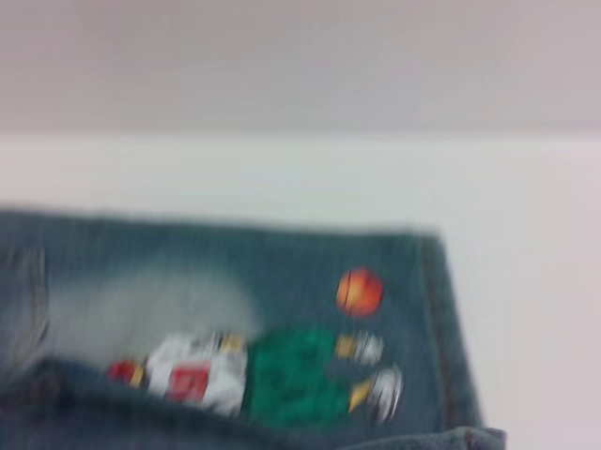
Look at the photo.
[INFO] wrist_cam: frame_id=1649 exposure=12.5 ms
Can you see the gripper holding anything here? No, the gripper's fingers aren't visible and nothing can be seen being held.
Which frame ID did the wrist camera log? The logged frame ID is 1649.
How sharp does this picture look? Blurry and out of focus
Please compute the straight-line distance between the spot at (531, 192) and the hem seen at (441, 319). The actual distance between the spot at (531, 192) and the hem seen at (441, 319) is close to 14.4 cm.
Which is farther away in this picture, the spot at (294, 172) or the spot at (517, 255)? For the spot at (294, 172) versus the spot at (517, 255), the deeper object is the spot at (294, 172).
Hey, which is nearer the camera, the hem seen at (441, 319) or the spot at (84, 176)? Measured from the camera, the closer of the hem seen at (441, 319) and the spot at (84, 176) is the hem seen at (441, 319).
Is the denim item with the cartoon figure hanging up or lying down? Lying
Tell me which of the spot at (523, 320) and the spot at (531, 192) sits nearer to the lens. The nearer to the camera, of the spot at (523, 320) and the spot at (531, 192), is the spot at (523, 320).
